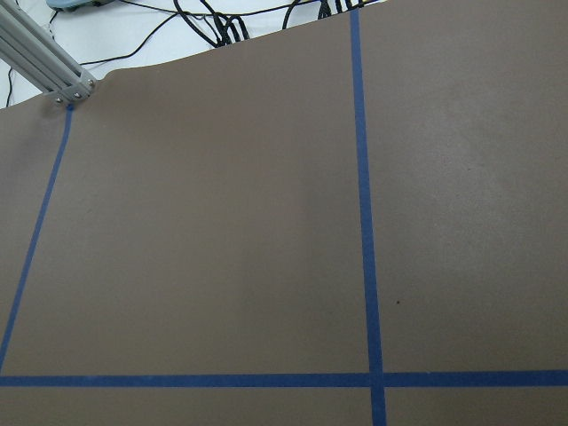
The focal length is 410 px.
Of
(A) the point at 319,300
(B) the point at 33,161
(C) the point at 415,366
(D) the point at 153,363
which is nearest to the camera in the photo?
(C) the point at 415,366

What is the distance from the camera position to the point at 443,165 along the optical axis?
0.360 meters

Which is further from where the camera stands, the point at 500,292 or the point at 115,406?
the point at 115,406

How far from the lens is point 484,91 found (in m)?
0.377

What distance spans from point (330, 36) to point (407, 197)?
226mm

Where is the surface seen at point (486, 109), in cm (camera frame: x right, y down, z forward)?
(18.3, -9.2, 36.9)

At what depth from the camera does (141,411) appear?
359mm

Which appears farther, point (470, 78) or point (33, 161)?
point (33, 161)

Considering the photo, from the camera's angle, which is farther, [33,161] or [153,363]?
[33,161]

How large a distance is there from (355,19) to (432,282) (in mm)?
314

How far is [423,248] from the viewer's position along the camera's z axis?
0.337 meters

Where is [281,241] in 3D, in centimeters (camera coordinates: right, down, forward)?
(-0.2, 2.8, 38.3)

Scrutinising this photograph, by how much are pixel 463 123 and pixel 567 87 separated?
89 mm

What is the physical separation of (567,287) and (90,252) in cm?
44.9

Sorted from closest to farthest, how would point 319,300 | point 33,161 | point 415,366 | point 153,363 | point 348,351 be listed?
point 415,366 → point 348,351 → point 319,300 → point 153,363 → point 33,161

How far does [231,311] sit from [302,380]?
0.291 feet

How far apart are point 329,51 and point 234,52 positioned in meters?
0.126

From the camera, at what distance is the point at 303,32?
1.601 ft

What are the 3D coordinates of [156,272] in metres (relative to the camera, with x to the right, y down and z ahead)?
(-0.129, 0.061, 0.415)

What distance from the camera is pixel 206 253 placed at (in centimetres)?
40.4

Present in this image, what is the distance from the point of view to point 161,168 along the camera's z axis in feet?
1.552

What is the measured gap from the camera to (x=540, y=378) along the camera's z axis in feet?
0.903

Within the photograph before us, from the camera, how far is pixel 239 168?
0.435 m
